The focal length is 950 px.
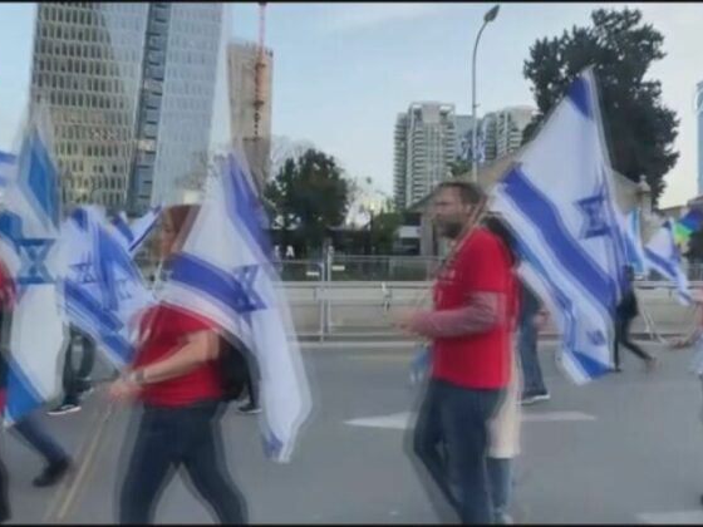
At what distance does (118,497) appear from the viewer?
3100 mm

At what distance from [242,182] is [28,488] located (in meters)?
2.40

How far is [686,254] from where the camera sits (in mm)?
13085

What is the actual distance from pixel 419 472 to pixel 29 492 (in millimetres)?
2017

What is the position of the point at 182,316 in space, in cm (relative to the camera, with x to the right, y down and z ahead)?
(-59, 19, 329)

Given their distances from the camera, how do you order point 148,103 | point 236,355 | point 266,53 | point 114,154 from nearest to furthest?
point 236,355
point 266,53
point 114,154
point 148,103

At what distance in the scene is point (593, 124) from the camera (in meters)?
5.22

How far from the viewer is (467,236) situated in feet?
11.8

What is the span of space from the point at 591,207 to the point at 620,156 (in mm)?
4879

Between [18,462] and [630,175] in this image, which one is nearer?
[18,462]

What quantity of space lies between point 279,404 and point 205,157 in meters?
9.06

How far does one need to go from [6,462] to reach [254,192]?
3.02m

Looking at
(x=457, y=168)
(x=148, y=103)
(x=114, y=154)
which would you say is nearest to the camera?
(x=457, y=168)

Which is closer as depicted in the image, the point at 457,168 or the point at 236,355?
the point at 236,355

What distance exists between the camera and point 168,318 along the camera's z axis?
3312 millimetres

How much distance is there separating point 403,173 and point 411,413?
169 inches

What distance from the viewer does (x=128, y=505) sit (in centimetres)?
315

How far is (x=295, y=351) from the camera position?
144 inches

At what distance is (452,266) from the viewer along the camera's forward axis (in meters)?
3.65

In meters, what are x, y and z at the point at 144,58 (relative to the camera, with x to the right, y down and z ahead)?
(-4.21, -4.18, 19.30)

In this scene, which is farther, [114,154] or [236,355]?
[114,154]

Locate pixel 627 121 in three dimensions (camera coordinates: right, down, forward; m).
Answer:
(2.76, -1.43, 9.53)

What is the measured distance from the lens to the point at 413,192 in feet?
34.4
